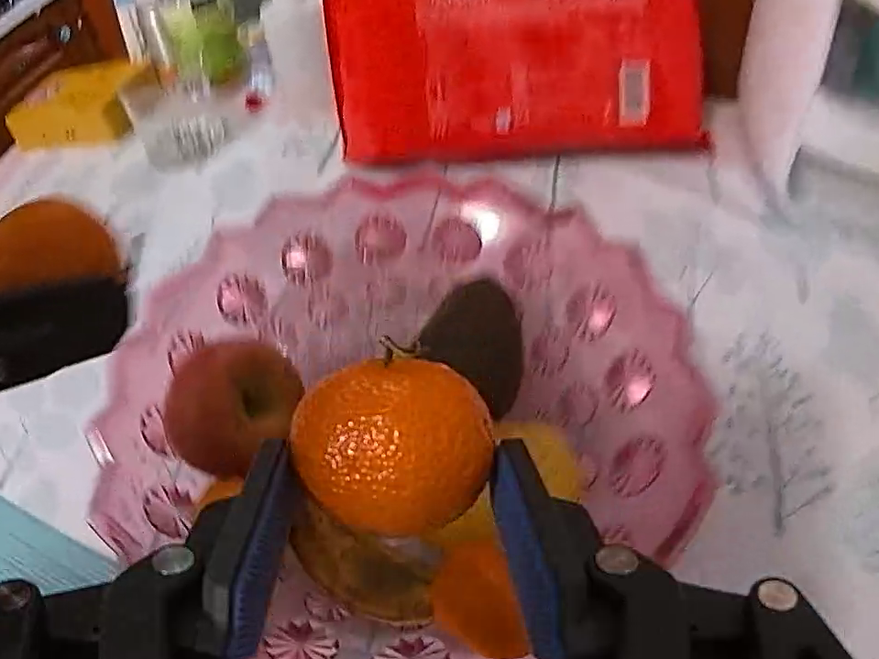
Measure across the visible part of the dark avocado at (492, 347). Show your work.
Physical size ≈ 5.3 cm
Endpoints: (439, 304), (523, 372)
Apparent size = sqrt((523 - 439)^2 + (372 - 304)^2) = 108 px
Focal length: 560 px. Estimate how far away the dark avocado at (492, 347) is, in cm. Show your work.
Distance = focal length * physical size / apparent size = 560 * 5.3 / 108 = 27.5 cm
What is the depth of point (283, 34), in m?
0.441
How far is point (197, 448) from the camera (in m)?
0.220
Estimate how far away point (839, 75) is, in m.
0.244
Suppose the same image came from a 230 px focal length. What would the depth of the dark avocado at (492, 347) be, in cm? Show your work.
Distance = focal length * physical size / apparent size = 230 * 5.3 / 108 = 11.3 cm
